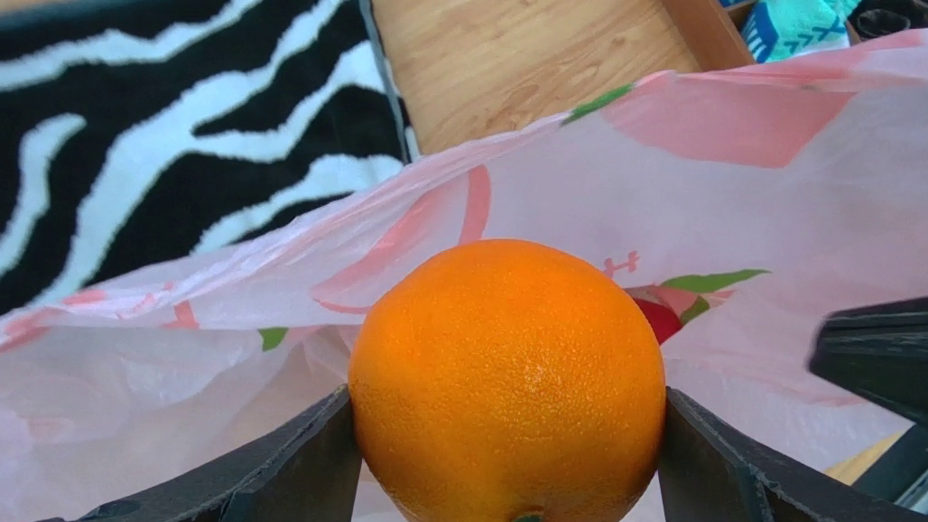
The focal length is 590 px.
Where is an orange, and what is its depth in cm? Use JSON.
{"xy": [508, 352], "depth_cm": 11.2}
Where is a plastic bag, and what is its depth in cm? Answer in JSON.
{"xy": [811, 175], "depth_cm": 17.3}
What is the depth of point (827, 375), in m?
0.14
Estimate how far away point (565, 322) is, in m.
0.12
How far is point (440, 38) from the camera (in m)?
0.46
